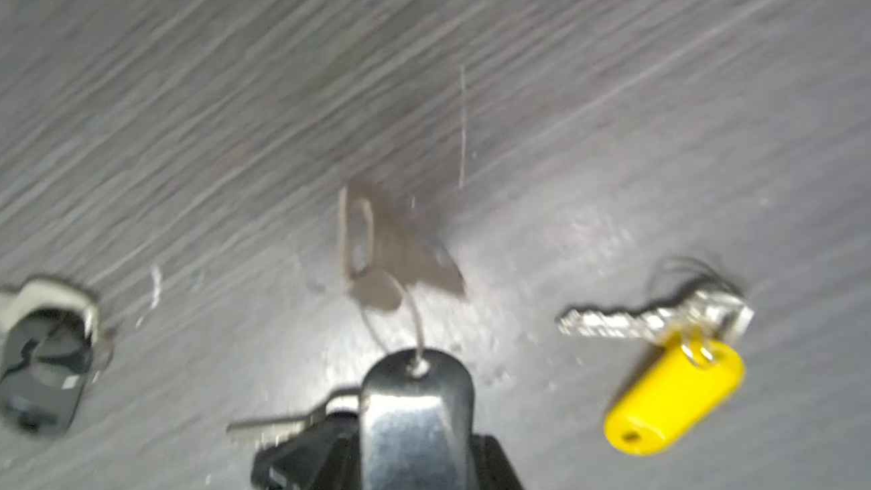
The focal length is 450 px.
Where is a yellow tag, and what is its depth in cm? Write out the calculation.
Pixel: (677, 393)
Opposite edges: (627, 452), (721, 342)
Size in pixels = sqrt((721 - 627)**2 + (452 - 342)**2) = 145 px
Physical size ~ 4.7 cm
Depth = focal length * physical size / size in pixels = 450 * 4.7 / 145 = 14.6 cm
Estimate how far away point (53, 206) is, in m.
0.12
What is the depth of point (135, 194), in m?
0.12
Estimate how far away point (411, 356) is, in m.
0.09
